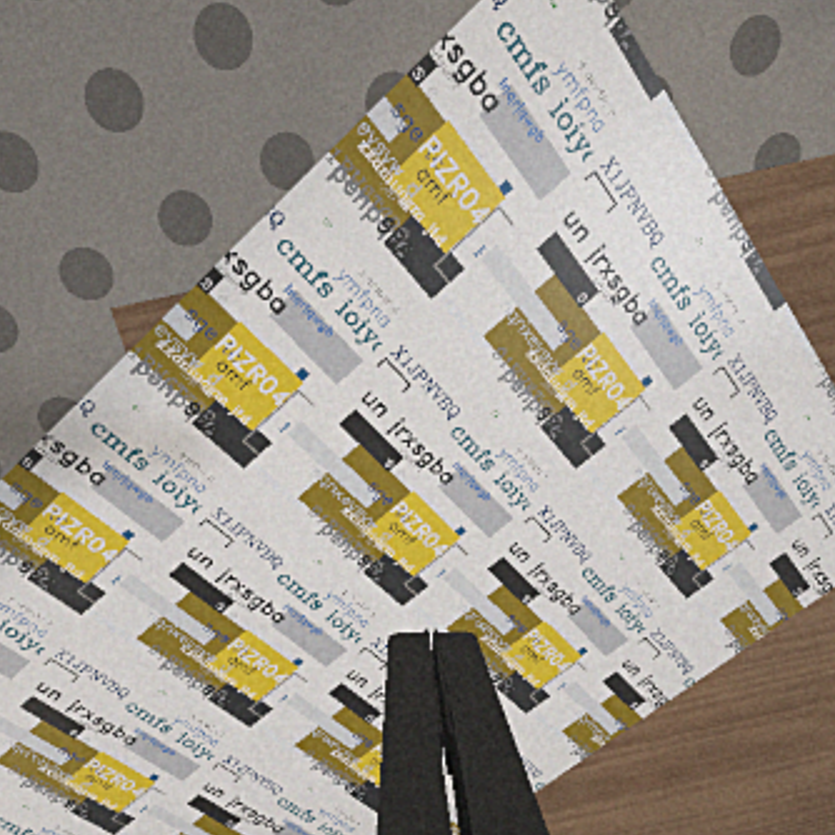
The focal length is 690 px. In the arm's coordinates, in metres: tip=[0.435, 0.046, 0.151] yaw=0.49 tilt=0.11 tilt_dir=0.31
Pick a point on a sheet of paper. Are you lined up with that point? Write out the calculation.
Sheet of paper: at (363, 473)
Spot straight below the gripper: (376, 460)
Gap right in the picture ≈ -0.003 m
Gap up in the picture ≈ -0.004 m
Picture right, in the arm's axes = (cos(yaw), sin(yaw)) = (cos(0.49), sin(0.49)) = (0.882, 0.471)
Picture up, in the arm's axes = (-sin(yaw), cos(yaw)) = (-0.471, 0.882)
Move = gap right × picture right + gap up × picture up = -0.003 × (0.882, 0.471) + (-0.004) × (-0.471, 0.882) = (-0.001, -0.005) m
Target = tip + move = (0.435, 0.046) + (-0.001, -0.005) = (0.434, 0.041) m
Distance to move = √((-0.001)² + (-0.005)²) = 0.005 m
Lined up (within 0.02 m)? 0.005 < 0.02, so yes
